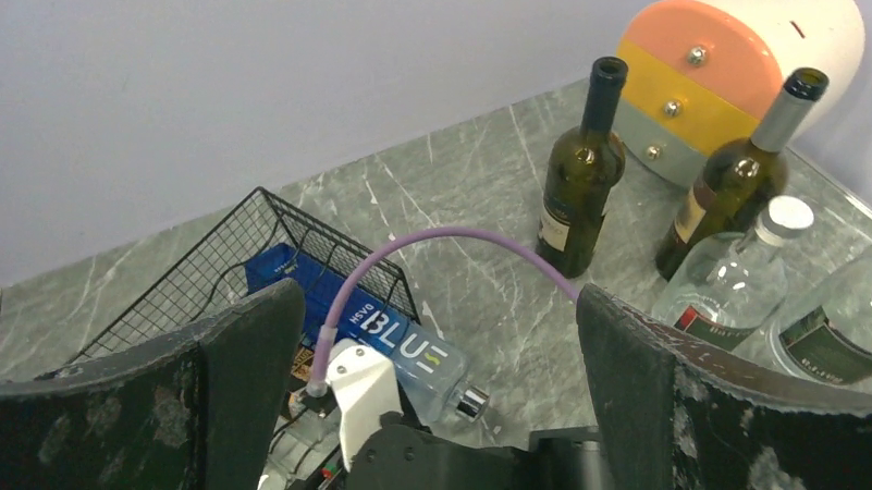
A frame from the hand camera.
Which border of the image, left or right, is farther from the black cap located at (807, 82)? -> left
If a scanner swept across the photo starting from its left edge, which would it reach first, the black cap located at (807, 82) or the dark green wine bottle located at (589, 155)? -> the dark green wine bottle
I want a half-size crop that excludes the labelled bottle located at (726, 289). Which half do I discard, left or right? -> right
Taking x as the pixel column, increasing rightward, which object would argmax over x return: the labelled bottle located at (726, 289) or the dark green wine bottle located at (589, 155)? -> the labelled bottle
